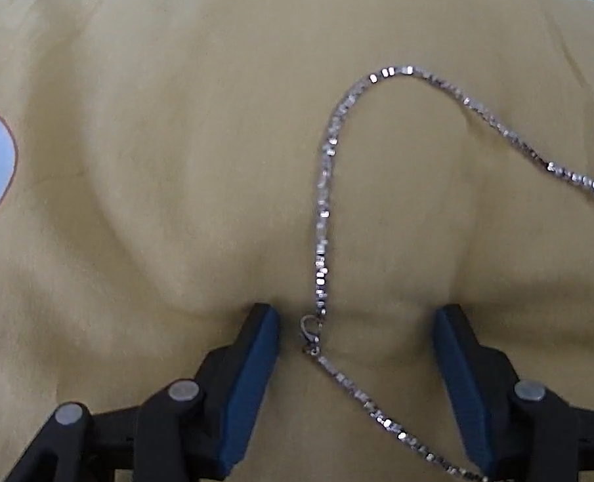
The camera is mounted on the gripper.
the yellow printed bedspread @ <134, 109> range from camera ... 122 millimetres
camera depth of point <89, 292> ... 101 millimetres
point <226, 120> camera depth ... 118 millimetres
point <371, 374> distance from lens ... 91 millimetres
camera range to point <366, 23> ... 130 millimetres
